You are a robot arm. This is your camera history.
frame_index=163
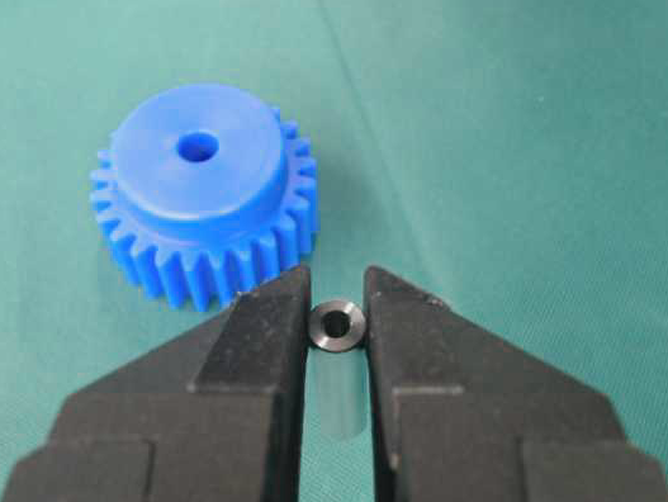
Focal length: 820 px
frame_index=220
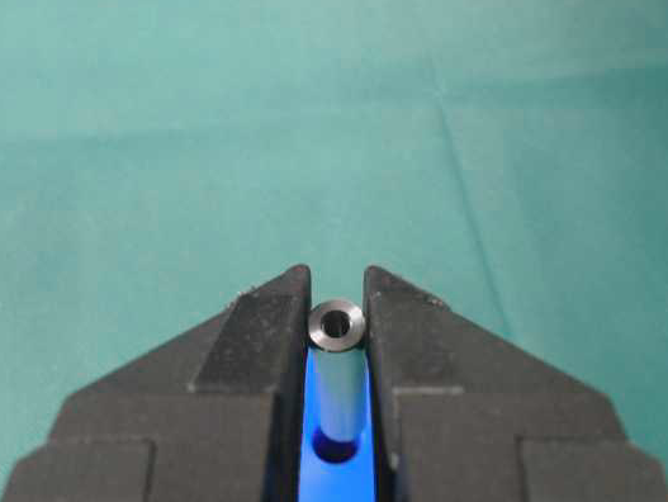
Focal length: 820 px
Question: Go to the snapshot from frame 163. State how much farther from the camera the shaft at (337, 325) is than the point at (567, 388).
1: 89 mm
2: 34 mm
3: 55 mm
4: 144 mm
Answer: 3: 55 mm

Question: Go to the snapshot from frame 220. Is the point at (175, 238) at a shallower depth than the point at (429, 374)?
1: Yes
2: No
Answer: 2: No

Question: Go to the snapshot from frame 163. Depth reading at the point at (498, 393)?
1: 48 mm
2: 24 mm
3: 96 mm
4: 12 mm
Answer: 3: 96 mm

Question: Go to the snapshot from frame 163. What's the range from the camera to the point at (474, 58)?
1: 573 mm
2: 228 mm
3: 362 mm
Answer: 3: 362 mm

